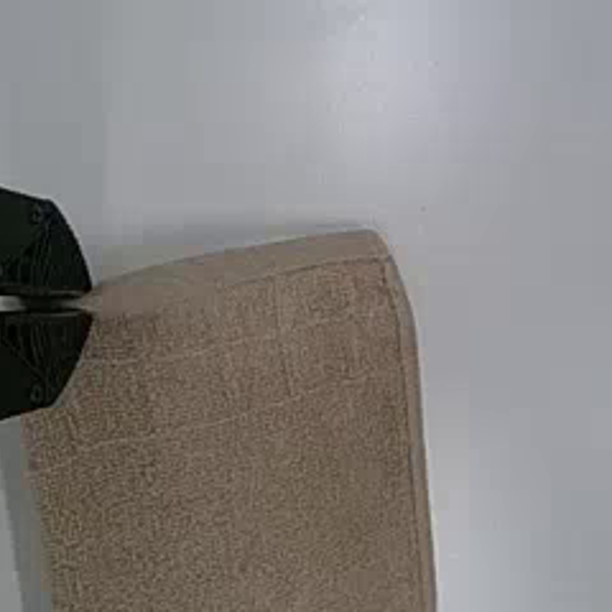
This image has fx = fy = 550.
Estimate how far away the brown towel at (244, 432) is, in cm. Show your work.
Actual size ≈ 17.1 cm
Opposite edges: (30, 449), (419, 419)
Size in the image = √((419 - 30)² + (449 - 419)²) = 390 px
Distance from the camera = focal length · actual size / size in the image = 550 · 17.1 / 390 = 24.1 cm
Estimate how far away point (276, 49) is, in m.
0.237
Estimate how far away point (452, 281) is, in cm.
28.2
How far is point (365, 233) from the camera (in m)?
0.255
